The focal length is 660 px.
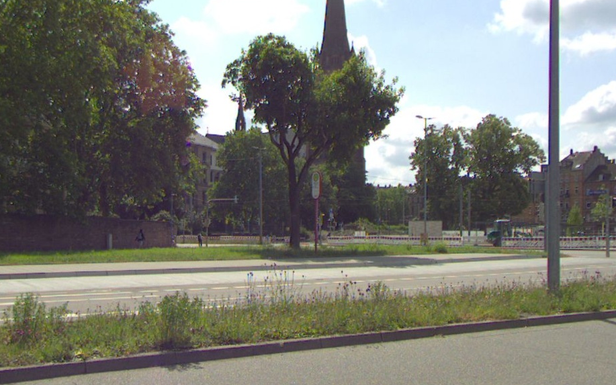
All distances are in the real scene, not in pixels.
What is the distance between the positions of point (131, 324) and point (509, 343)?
4.63 m

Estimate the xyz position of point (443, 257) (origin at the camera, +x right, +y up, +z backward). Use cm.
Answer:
(563, -269, -2987)

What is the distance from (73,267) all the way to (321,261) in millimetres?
9913

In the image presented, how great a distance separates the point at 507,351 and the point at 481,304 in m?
2.57

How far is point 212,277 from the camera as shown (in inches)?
745

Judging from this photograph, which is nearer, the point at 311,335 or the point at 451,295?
the point at 311,335

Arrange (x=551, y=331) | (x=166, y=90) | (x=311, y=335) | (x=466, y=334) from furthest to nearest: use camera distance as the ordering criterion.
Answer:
(x=166, y=90) > (x=551, y=331) > (x=466, y=334) > (x=311, y=335)

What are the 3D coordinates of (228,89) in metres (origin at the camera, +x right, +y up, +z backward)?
(-4.21, 5.22, -34.73)

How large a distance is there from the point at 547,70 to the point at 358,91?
844 inches

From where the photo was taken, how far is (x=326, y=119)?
112 feet

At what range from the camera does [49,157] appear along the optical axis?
120ft

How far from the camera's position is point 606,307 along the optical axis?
39.4ft

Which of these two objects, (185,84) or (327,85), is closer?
(327,85)

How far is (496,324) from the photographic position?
997cm

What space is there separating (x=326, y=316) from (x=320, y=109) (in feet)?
80.9

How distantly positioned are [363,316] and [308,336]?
1.33 meters

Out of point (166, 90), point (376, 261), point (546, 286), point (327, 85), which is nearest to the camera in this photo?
point (546, 286)

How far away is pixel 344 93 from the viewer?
33895 mm

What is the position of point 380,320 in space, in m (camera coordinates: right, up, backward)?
(0.91, -1.62, -8.90)

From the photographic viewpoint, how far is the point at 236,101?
35.0 metres

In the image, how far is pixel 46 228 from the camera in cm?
4009

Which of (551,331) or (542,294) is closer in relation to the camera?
(551,331)

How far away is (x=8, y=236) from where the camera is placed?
36.9 metres
